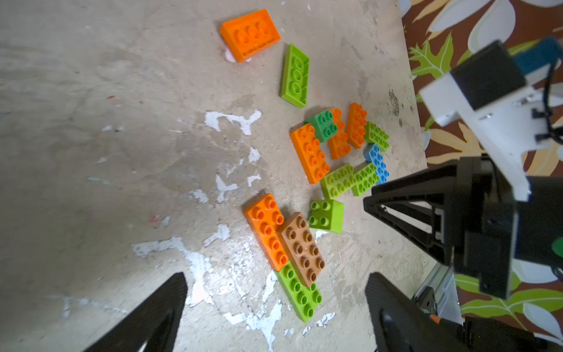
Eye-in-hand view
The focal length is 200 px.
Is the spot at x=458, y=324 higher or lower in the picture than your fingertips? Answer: lower
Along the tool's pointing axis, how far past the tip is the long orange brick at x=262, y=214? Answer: about 8.3 centimetres
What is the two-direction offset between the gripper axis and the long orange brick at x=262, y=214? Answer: left 1.5 centimetres, down 2.6 centimetres
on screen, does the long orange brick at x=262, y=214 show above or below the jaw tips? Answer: above
